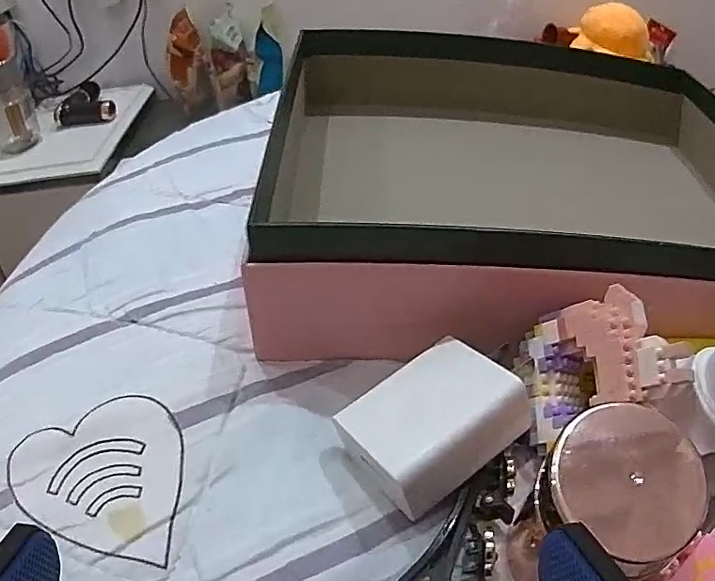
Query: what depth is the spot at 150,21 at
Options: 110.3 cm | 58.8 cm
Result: 110.3 cm
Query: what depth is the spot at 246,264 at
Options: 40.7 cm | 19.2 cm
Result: 19.2 cm
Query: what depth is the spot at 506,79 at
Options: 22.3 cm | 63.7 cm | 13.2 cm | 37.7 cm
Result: 37.7 cm
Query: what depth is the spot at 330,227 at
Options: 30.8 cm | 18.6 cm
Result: 18.6 cm
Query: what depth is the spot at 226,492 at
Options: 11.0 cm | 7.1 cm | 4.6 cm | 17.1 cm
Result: 17.1 cm
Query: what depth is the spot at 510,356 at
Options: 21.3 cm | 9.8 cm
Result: 21.3 cm
